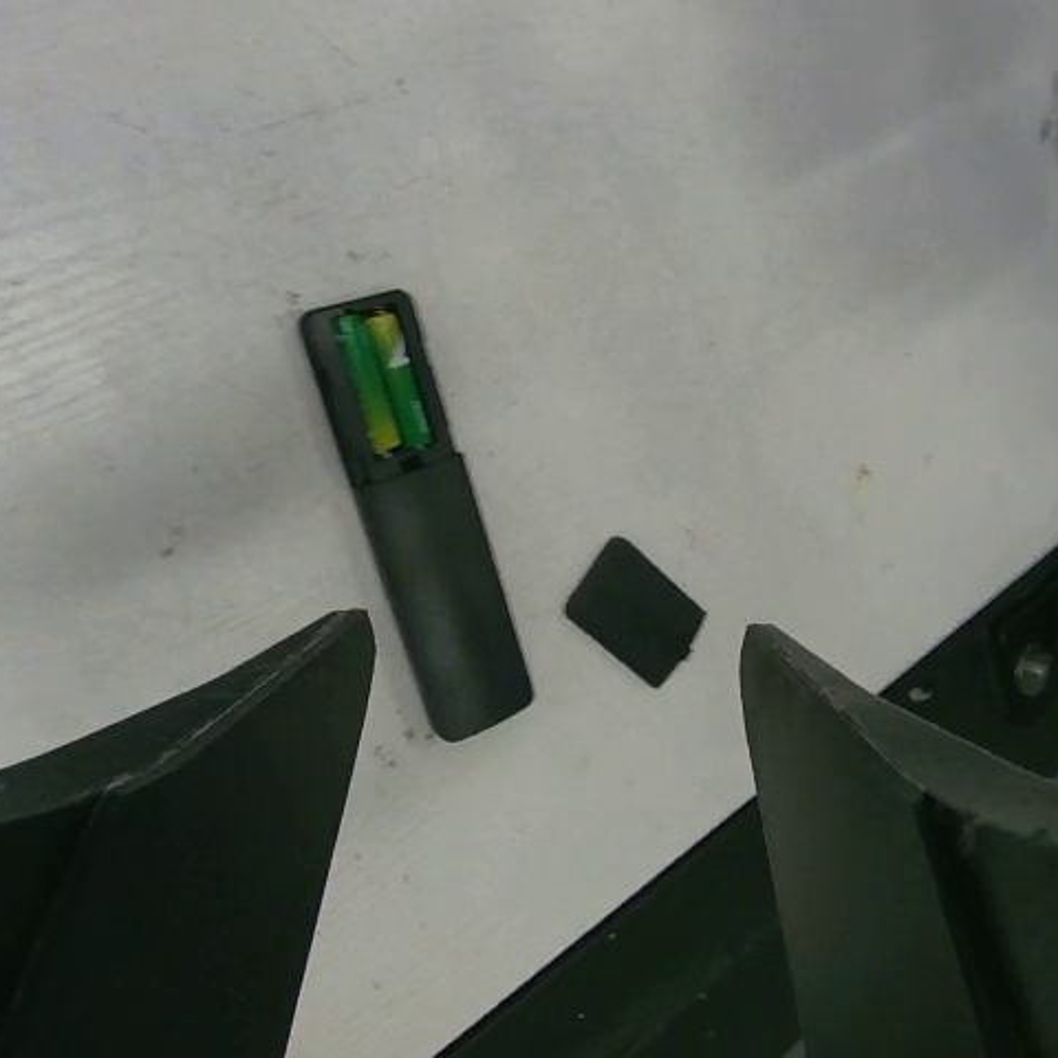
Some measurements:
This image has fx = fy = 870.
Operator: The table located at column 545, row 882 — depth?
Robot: 13.4 inches
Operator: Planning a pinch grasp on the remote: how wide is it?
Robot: 1.5 inches
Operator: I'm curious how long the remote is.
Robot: 5.8 inches
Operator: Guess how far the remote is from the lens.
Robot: 11.3 inches
